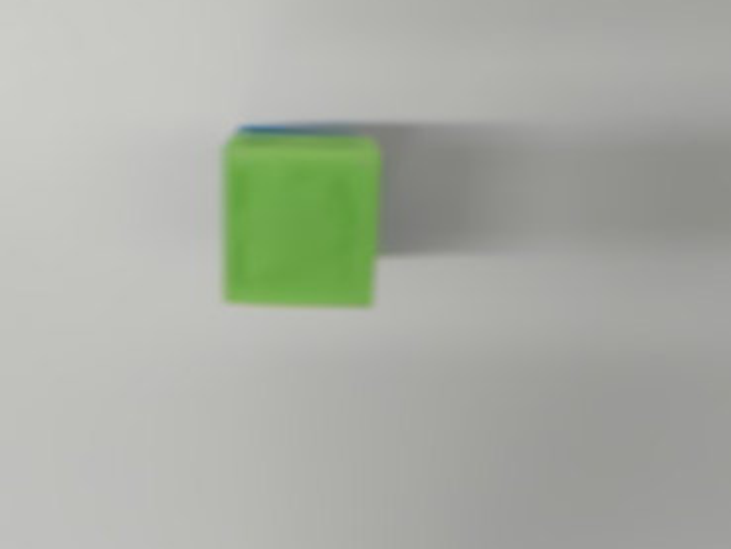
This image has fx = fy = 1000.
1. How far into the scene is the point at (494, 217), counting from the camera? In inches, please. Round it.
18 in
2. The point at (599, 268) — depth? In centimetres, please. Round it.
46 cm
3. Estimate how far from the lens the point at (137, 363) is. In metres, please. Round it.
0.46 m
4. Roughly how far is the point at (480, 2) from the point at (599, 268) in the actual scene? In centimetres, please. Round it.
13 cm
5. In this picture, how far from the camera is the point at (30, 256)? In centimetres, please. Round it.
45 cm
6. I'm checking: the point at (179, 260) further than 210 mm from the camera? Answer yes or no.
Yes
